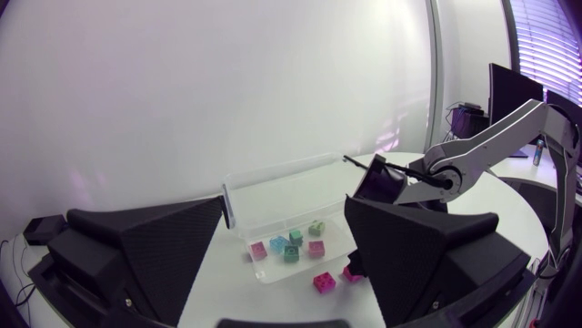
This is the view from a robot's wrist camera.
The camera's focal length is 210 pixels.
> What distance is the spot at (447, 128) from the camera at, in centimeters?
126.3 centimeters
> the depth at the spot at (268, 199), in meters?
0.456 meters
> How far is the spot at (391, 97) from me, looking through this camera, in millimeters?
963 millimeters
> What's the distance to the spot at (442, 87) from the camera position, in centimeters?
74.9 centimeters
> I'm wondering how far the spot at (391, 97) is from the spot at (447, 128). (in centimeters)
81.7 centimeters
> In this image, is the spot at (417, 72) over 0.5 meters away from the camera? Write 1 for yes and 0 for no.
1
